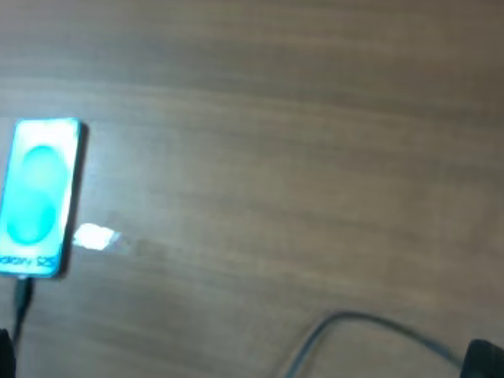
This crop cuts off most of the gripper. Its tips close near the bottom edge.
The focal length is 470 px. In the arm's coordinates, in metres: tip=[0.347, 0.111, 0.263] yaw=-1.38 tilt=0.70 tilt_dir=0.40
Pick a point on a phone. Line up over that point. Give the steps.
Phone: pixel (36, 214)
Where the gripper would land: (299, 324)
Gap right in the picture ~ -0.231 m
Gap up in the picture ~ 0.091 m
Picture right, in the arm's axes = (cos(yaw), sin(yaw)) = (cos(-1.38), sin(-1.38)) = (0.190, -0.982)
Picture up, in the arm's axes = (-sin(yaw), cos(yaw)) = (0.982, 0.190)
Move = gap right * picture right + gap up * picture up = -0.231 * (0.190, -0.982) + 0.091 * (0.982, 0.190) = (0.045, 0.244) m
Target = tip + move = (0.347, 0.111) + (0.045, 0.244) = (0.392, 0.355) m
Length of the move = sqrt(0.045**2 + 0.244**2) = 0.248 m
Lined up before moving (within 0.02 m)? 0.248 >= 0.02, so no
